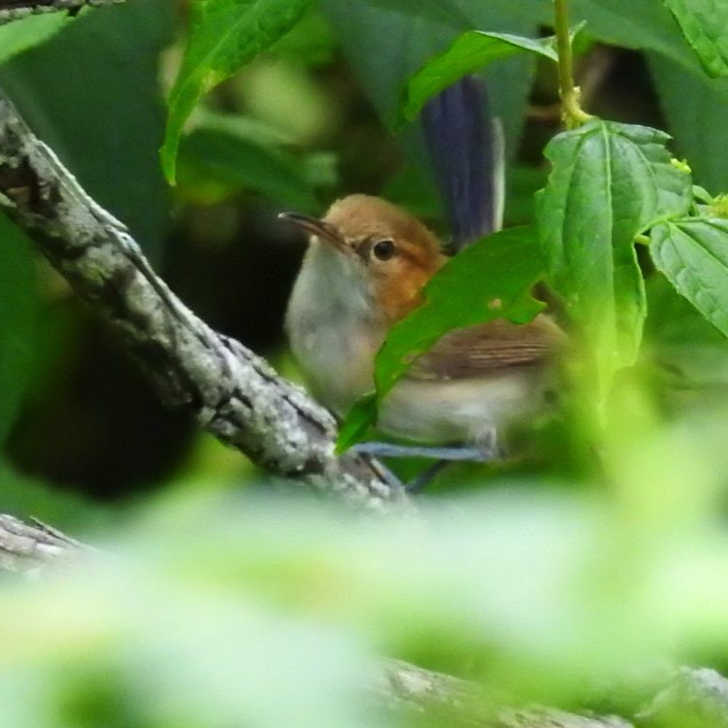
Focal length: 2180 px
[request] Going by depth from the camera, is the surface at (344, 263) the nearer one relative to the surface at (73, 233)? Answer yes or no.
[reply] no
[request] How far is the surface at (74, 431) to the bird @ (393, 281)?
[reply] approximately 11.8cm
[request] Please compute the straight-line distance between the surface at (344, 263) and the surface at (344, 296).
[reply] approximately 0.8cm
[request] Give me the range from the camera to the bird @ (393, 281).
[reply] approximately 53.9cm
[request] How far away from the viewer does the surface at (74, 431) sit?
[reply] approximately 60.5cm
